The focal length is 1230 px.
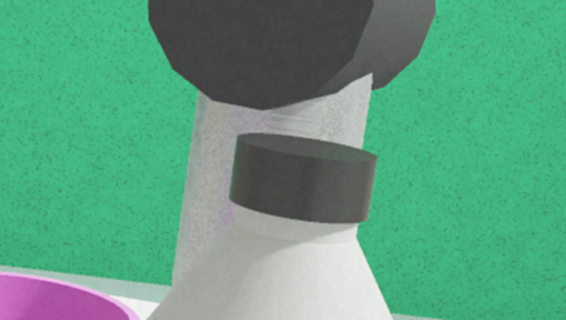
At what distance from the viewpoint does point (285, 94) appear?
40.6 cm

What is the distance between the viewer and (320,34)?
0.400 m

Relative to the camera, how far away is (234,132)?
0.428 m

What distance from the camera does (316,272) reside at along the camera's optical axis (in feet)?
0.814

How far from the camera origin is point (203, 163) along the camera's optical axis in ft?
1.437

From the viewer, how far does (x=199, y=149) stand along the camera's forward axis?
44.1cm

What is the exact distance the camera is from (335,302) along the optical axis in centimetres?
24.8

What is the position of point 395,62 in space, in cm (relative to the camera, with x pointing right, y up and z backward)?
(4.1, 3.6, -45.6)

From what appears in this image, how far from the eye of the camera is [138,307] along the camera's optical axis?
2.380 feet

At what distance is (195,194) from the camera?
441 mm
